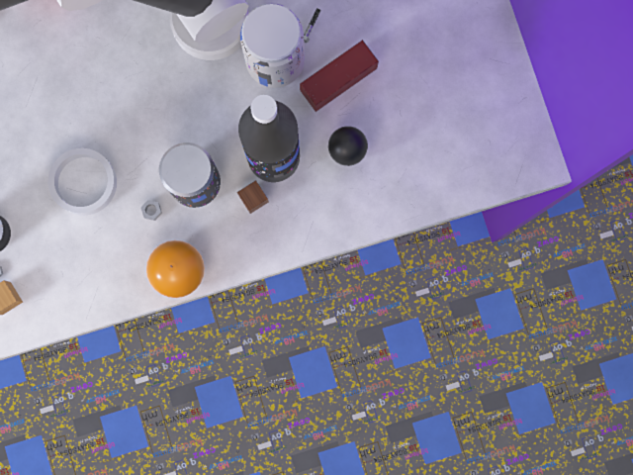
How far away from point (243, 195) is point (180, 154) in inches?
4.71

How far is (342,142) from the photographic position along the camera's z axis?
4.855 feet

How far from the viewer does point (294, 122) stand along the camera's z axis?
1341mm

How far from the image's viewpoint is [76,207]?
1.501 m

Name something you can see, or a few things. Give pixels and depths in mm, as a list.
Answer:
- nut (146, 206): 1514 mm
- cube (252, 197): 1495 mm

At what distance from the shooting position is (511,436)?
219.4 centimetres

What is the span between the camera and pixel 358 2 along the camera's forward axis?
1.560 m

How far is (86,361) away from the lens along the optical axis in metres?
2.211

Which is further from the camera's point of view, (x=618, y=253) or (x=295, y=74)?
(x=618, y=253)

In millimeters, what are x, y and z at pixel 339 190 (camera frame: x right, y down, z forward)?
(33, -68, 1528)

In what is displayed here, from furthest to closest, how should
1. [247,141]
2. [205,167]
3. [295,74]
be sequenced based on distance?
1. [295,74]
2. [205,167]
3. [247,141]

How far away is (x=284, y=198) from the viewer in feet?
5.009

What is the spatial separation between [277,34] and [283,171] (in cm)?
18.7

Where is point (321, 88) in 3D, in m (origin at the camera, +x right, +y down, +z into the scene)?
(0.008, -0.211, 1.502)

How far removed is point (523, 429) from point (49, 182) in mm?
1164

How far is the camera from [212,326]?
7.282 ft

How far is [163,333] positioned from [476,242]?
0.684 metres

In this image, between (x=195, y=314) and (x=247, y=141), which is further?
(x=195, y=314)
